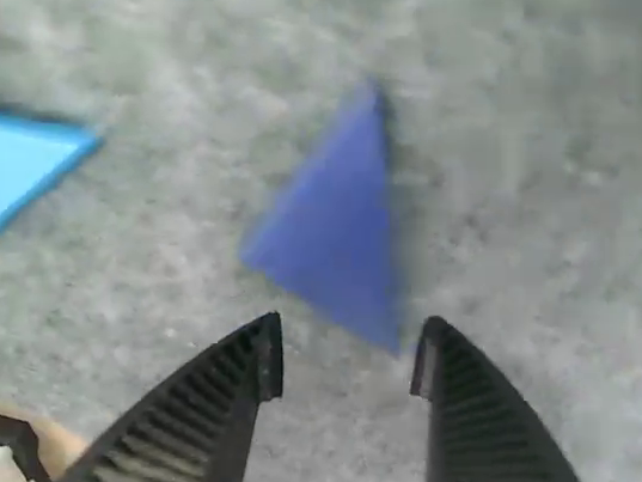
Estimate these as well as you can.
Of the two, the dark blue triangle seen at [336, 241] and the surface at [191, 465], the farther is the dark blue triangle seen at [336, 241].
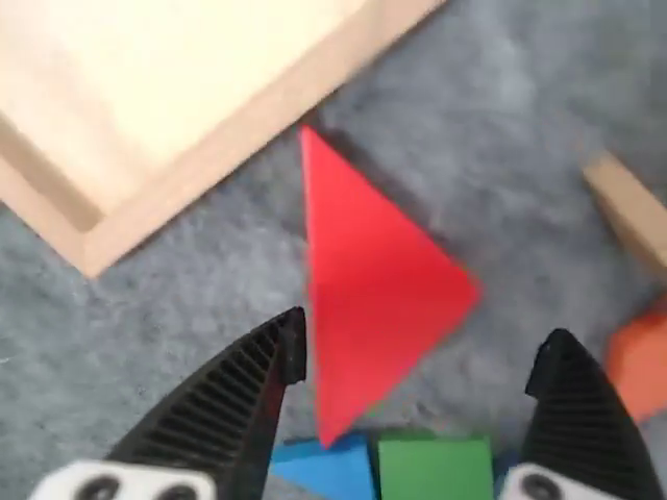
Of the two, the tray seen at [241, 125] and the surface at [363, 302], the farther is the surface at [363, 302].
